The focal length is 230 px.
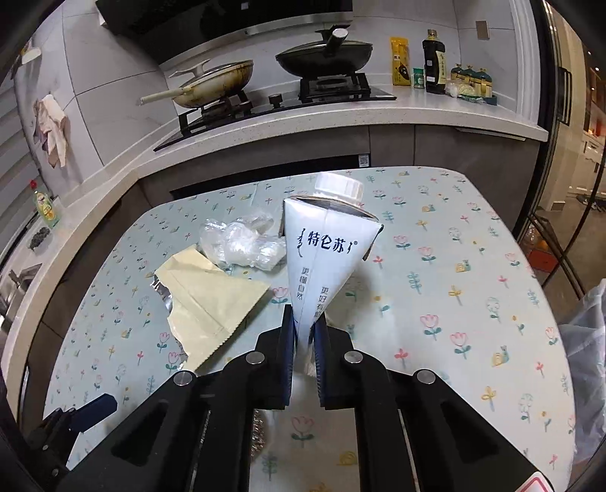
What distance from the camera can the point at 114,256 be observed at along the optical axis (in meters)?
0.356

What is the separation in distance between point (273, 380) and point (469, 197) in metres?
0.338

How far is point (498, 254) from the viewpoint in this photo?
0.192m

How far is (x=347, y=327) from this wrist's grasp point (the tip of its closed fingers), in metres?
0.066

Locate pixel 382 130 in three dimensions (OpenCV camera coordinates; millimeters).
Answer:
(187, -298, 488)

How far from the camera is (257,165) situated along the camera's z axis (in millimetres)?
568

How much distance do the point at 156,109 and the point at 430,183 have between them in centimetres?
112.0

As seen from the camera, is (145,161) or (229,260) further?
(145,161)

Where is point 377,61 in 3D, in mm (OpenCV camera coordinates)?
(321, -847, 733)

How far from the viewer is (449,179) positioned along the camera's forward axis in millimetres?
307

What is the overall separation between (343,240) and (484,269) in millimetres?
187

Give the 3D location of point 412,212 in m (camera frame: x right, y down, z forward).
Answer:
(0.132, -0.052, 0.264)

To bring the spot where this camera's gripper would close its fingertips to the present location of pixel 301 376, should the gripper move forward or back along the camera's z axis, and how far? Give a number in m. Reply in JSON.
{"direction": "forward", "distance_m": 0.030}

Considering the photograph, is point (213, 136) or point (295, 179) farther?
point (213, 136)

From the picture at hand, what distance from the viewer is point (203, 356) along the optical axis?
0.164 metres

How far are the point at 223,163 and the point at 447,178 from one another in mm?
519

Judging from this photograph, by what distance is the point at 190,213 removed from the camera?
1.251ft

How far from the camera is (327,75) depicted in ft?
1.899

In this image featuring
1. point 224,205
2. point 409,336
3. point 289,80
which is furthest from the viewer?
point 289,80

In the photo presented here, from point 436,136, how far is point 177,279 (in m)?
0.623

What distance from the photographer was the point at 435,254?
0.699ft

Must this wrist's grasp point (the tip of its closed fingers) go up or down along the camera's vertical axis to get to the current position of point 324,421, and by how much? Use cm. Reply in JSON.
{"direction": "down", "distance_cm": 7.8}

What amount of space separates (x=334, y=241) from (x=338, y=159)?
51.4cm

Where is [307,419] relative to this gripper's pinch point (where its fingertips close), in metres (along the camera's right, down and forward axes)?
(0.001, 0.079, 0.006)

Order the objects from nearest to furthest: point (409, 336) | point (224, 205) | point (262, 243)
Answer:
point (409, 336) → point (262, 243) → point (224, 205)

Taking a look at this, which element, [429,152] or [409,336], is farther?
[429,152]

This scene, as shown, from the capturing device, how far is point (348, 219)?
0.097m
